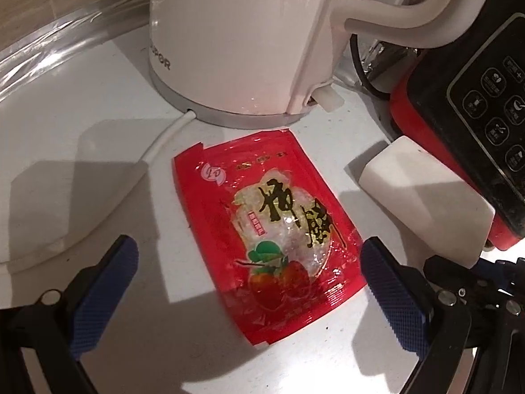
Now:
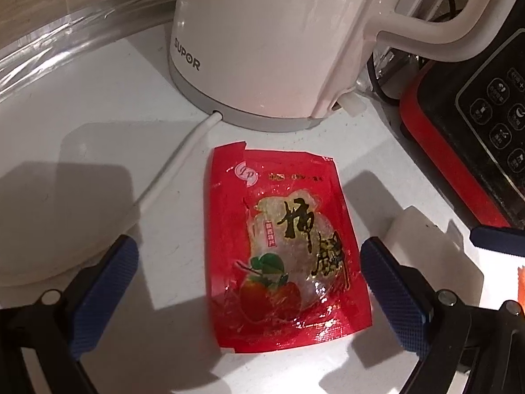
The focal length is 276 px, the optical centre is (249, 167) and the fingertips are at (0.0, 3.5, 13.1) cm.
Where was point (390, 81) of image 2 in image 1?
[383, 75]
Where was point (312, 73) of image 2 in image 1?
[280, 67]
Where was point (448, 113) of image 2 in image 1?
[440, 106]
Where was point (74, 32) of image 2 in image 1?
[63, 36]
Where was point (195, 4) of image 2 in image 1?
[167, 3]
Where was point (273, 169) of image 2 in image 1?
[238, 159]
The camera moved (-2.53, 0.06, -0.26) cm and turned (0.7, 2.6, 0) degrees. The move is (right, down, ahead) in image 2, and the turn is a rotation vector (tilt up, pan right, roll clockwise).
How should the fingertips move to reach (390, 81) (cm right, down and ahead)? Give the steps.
In image 1: (383, 75)
Lens distortion: too large to triangulate
Estimated depth: about 26.7 cm
Right of the camera: about 15.8 cm
Down from the camera: about -9.5 cm
Offset = (right, down, depth) - fingertips = (15.8, -9.5, 26.7) - (0.0, 3.5, 13.1) = (15.8, -13.0, 13.6) cm
Would the fingertips close on that exact spot? no
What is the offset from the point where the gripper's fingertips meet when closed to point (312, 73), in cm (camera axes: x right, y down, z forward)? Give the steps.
In image 1: (280, 67)
Lens distortion: small
Without the rotation = (280, 67) rotated by (-0.7, -2.6, 0) degrees = (267, 71)
Shift in x = 267 - 312 = -45 px
Pixels from centre = 267 - 249 = 18 px
Depth = (focal length * move right - pixels from centre * move ahead) / shift = (276 * (-2.53) - 18 * (-0.26)) / (-45) = (-698.28 - (-4.68)) / (-45) = -693.6 / (-45) = 15.4 cm
Right of the camera: about 3.7 cm
Down from the camera: about -5.6 cm
Offset = (right, down, depth) - fingertips = (3.7, -5.6, 15.4) - (0.0, 3.5, 13.1) = (3.7, -9.1, 2.3) cm
Would the fingertips close on that exact spot? no
